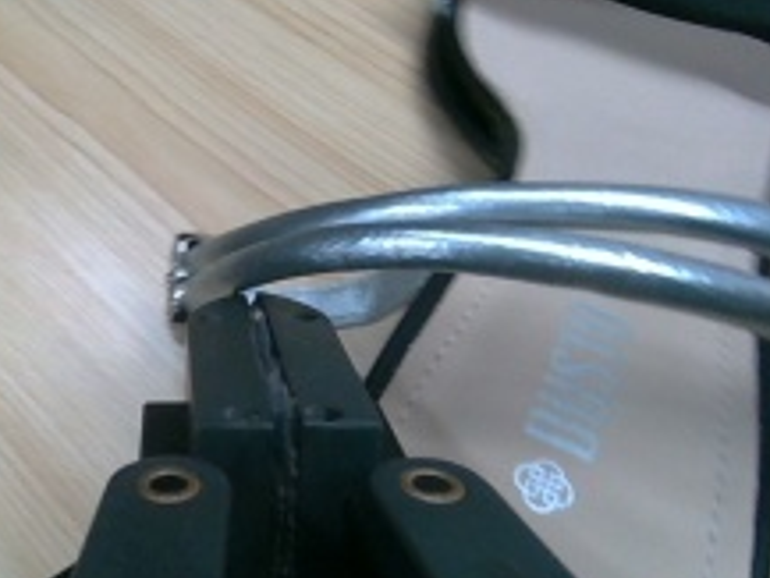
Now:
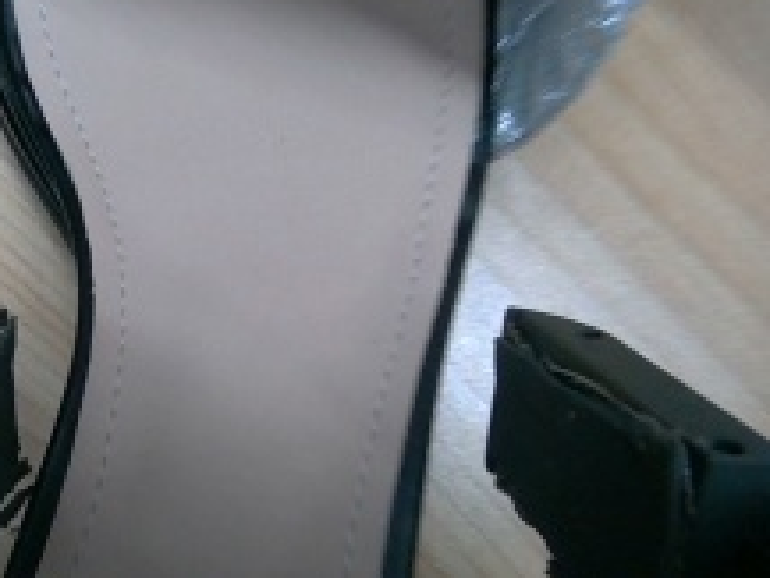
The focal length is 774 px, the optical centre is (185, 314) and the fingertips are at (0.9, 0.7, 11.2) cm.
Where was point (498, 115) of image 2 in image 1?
out of view
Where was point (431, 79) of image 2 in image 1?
[740, 102]
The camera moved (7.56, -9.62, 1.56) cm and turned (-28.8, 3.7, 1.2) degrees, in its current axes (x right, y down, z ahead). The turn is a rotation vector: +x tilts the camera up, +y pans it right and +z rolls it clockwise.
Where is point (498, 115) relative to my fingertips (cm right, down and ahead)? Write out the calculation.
Same point in image 1: out of view, so can't triangulate
Depth by eye ≈ 12.2 cm
Right of the camera = (x − centre x) × depth ÷ focal length = (498 − 185) × 12.2 ÷ 774 = 4.9 cm
Down from the camera = (y − centre y) × depth ÷ focal length = (115 − 314) × 12.2 ÷ 774 = -3.1 cm
From the fingertips = (right, down, depth) − fingertips = (4.9, -3.1, 12.2) − (0.9, 0.7, 11.2) = (4.0, -3.8, 1.0) cm
Between the fingers? no
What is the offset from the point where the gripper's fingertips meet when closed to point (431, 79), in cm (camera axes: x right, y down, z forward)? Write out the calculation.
Same point in image 1: (740, 102)
Lens distortion: small
Corrected for the turn = (740, 102) rotated by (28.8, -3.7, -1.2) degrees = (825, -424)
Disparity in y = -424 − 79 = -503 px
Pixels from centre = -424 − 314 = -738 px
Depth = (focal length × move down − pixels from centre × move ahead) ÷ disparity = (774 × (-9.62) − (-738) × 1.56) ÷ (-503) = (-7445.88 − (-1151.28)) ÷ (-503) = -6294.6 ÷ (-503) = 12.5 cm
Right of the camera = (x − centre x) × depth ÷ focal length = (431 − 185) × 12.5 ÷ 774 = 4.0 cm
Down from the camera = (y − centre y) × depth ÷ focal length = (79 − 314) × 12.5 ÷ 774 = -3.8 cm
From the fingertips = (right, down, depth) − fingertips = (4.0, -3.8, 12.5) − (0.9, 0.7, 11.2) = (3.1, -4.5, 1.3) cm
Between the fingers? no
